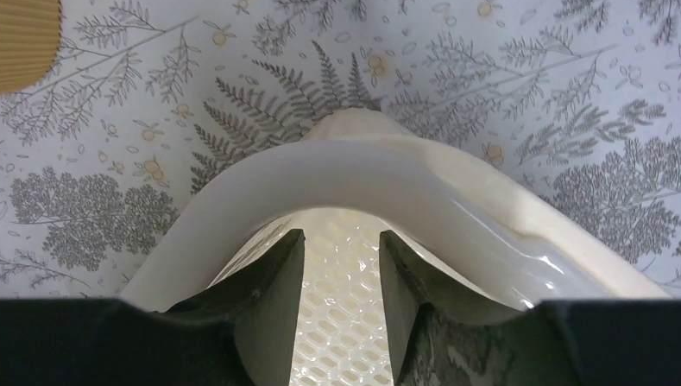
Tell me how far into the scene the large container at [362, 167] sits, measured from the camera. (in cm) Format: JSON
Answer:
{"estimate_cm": 18.7}
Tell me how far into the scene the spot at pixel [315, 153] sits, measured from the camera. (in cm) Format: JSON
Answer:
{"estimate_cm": 18.5}
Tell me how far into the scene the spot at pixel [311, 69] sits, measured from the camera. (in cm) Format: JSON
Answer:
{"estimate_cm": 25.6}
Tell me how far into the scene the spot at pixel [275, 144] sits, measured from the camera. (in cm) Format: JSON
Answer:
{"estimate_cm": 27.4}
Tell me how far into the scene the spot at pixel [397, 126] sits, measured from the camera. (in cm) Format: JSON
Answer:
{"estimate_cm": 26.7}
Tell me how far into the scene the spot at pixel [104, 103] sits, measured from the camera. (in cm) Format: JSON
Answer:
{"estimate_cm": 26.5}
